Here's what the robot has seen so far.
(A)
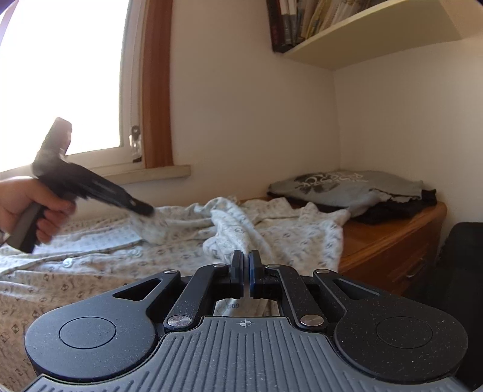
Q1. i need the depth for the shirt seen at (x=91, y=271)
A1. 20.8 cm

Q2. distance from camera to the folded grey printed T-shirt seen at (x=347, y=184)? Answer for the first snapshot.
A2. 45.1 cm

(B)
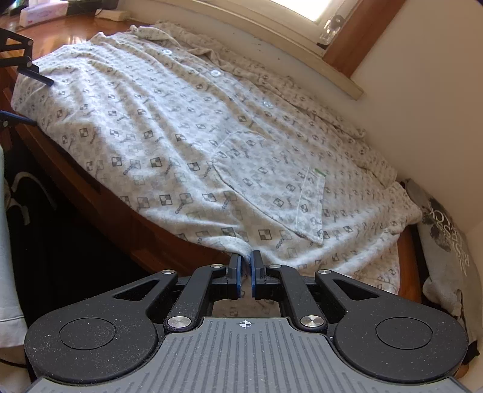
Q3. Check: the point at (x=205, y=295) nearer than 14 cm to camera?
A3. yes

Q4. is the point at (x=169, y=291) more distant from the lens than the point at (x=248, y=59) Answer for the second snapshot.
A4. no

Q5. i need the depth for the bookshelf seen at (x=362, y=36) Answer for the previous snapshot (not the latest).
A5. 40.6 cm

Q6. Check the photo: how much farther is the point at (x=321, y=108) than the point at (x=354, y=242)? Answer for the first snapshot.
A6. 40.1 cm

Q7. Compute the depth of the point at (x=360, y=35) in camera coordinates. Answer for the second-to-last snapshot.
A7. 39.9 cm

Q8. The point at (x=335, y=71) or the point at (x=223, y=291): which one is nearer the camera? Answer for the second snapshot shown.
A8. the point at (x=223, y=291)

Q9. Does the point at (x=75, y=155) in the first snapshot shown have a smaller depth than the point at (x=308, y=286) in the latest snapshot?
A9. no

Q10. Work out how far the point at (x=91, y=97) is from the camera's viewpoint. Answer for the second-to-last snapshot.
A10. 48.4 cm

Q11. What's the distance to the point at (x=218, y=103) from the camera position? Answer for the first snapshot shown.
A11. 55.5 cm

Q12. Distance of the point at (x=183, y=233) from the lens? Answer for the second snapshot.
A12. 16.7 cm

